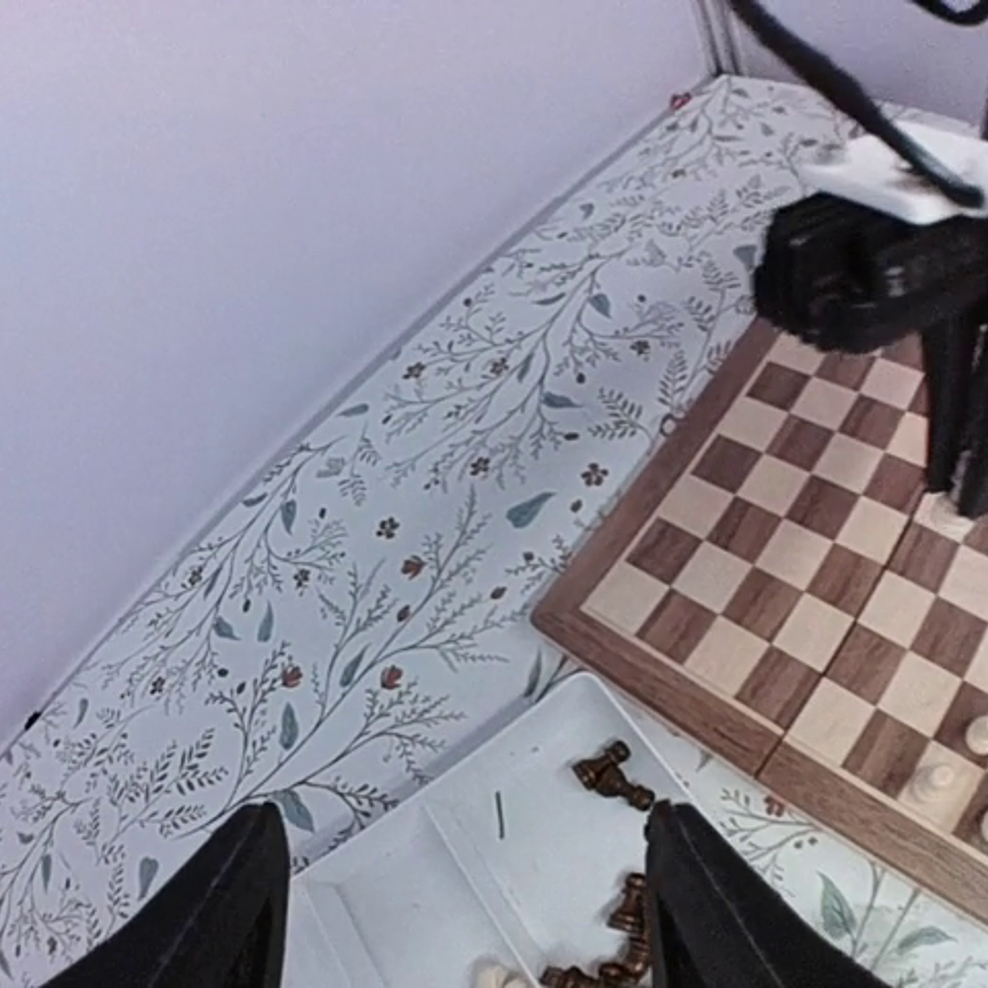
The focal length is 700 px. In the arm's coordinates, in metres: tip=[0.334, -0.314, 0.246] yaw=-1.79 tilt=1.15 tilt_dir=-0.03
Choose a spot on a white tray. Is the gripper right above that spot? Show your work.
White tray: pixel (408, 875)
Going straight down, the gripper lands at: (670, 904)
Gap right in the picture ≈ -0.132 m
Gap up in the picture ≈ 0.024 m
Picture right, in the arm's axes = (cos(yaw), sin(yaw)) = (cos(-1.79), sin(-1.79)) = (-0.217, -0.976)
Picture up, in the arm's axes = (-sin(yaw), cos(yaw)) = (0.976, -0.217)
Move = gap right * picture right + gap up * picture up = -0.132 * (-0.217, -0.976) + 0.024 * (0.976, -0.217) = (0.052, 0.124) m
Goal = tip + move = (0.334, -0.314) + (0.052, 0.124) = (0.386, -0.190) m
Length of the move = sqrt(0.052^2 + 0.124^2) = 0.134 m
Lined up (within 0.02 m)? 0.134 >= 0.02, so no
